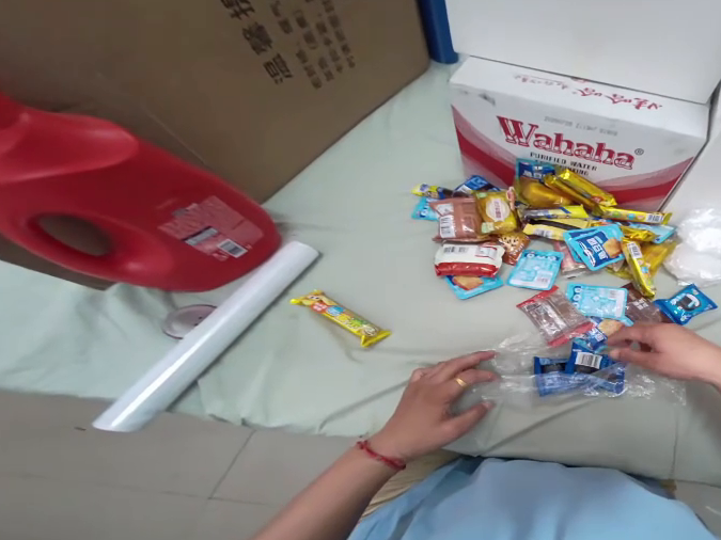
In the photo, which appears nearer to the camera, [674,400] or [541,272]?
[674,400]

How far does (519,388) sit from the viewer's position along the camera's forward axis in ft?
1.202

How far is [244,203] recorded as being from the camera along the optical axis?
559 millimetres

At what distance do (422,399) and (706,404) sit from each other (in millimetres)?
340

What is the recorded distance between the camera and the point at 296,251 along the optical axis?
22.46 inches

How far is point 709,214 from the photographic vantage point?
33.9cm

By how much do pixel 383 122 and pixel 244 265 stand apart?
1.393ft

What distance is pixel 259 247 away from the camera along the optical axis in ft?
1.946

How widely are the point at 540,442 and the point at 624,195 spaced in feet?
1.605

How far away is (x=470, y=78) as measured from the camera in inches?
18.17

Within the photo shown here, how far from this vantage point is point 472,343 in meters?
0.440

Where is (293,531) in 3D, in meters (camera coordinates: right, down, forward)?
(-0.055, 0.266, 0.299)

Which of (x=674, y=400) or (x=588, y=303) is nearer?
(x=674, y=400)

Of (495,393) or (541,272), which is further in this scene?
(541,272)

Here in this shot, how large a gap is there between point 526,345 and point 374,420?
8.21 inches

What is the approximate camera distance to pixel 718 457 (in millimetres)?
224

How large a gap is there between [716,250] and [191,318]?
2.297 feet

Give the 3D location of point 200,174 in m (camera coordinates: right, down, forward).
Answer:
(-0.139, -0.124, 0.519)

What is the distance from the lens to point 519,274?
0.467m

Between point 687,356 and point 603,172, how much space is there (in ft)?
1.232

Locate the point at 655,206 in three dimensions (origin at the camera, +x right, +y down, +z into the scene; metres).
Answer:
(0.423, -0.156, 0.428)
